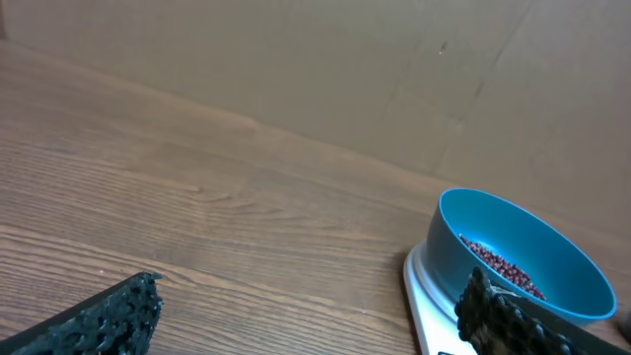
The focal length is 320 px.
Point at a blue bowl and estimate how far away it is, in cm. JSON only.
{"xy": [476, 215], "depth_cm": 38.6}
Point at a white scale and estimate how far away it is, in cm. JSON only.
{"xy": [430, 304], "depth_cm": 31.2}
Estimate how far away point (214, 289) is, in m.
0.275
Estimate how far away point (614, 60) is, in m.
0.552
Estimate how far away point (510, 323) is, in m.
0.077
